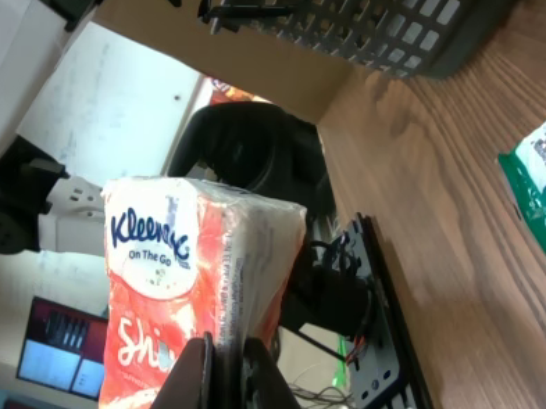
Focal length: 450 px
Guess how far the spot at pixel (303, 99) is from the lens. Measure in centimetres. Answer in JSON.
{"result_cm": 92.8}

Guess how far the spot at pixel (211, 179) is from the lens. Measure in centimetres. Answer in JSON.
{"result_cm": 168.2}

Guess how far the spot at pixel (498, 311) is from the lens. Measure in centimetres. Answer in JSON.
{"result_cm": 36.3}

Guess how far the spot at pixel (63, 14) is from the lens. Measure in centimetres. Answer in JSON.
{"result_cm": 26.9}

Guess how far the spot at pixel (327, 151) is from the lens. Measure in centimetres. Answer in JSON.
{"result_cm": 84.7}

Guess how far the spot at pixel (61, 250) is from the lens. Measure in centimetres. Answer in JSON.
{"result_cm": 40.1}

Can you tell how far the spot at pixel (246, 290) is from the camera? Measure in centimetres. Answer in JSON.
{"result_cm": 9.1}

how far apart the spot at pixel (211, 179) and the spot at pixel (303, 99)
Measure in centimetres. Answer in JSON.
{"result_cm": 81.8}

